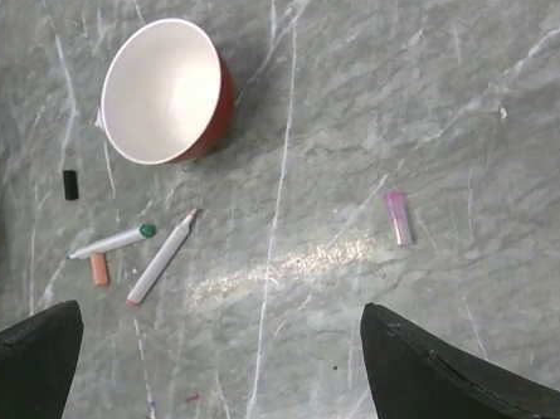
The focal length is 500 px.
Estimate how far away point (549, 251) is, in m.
0.310
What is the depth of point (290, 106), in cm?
40.1
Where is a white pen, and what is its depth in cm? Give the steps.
Pixel: (149, 277)
Edge pixels: (130, 305), (196, 209)
Size in the image = sqrt((196 - 130)^2 + (305 - 209)^2) = 116 px
True size ≈ 11.1 cm
Distance from the camera = focal length * true size / size in the image = 500 * 11.1 / 116 = 47.8 cm
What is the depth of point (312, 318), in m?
0.384
